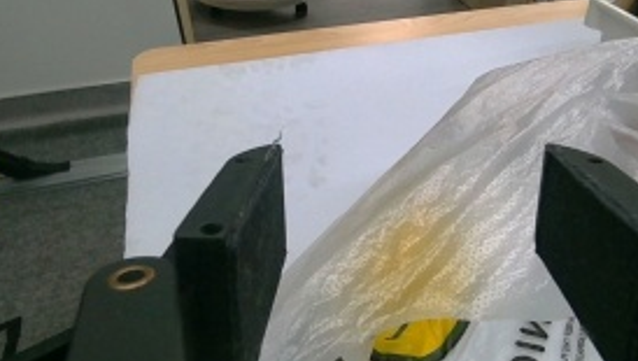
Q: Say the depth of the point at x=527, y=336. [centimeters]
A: 24.6 centimeters
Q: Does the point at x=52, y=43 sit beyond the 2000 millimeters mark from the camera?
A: No
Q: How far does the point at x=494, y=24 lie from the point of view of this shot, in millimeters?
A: 540 millimeters
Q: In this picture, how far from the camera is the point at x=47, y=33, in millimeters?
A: 1360 millimeters
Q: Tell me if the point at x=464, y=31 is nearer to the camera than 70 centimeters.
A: Yes
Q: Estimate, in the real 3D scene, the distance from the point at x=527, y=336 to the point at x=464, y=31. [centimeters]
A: 37.0 centimeters
